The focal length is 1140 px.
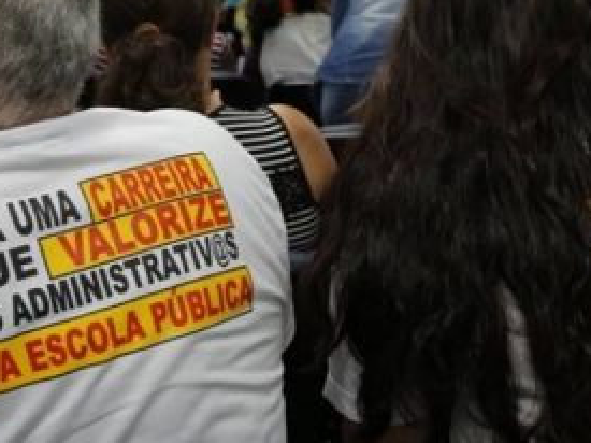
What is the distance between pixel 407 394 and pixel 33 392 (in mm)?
403

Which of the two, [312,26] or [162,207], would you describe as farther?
[312,26]

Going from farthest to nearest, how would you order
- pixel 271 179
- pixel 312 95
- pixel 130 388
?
1. pixel 312 95
2. pixel 271 179
3. pixel 130 388

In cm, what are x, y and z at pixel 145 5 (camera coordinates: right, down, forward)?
(-29, -41, 214)

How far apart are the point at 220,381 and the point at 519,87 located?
43 cm

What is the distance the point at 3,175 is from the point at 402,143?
42 cm

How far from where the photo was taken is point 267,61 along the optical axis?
374 cm

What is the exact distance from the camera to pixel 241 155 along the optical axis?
4.04 ft

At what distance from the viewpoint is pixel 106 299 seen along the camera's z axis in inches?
42.2

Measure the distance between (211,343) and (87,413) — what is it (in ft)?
0.48

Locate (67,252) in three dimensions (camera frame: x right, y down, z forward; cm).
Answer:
(-21, 3, 106)

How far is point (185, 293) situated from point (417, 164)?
0.27 metres

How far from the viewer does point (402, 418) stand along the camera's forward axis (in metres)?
1.25

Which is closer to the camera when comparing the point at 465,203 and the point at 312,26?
the point at 465,203

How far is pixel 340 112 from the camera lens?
327 centimetres

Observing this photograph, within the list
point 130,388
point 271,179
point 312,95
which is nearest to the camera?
point 130,388

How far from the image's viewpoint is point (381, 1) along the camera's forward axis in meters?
3.15

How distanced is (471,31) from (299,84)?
7.78 feet

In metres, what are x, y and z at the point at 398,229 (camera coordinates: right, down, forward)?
(0.10, 0.01, 1.18)

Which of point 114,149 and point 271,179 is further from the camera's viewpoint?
point 271,179

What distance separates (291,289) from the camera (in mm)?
1322

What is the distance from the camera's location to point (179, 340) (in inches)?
43.6

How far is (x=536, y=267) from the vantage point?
1.15 metres
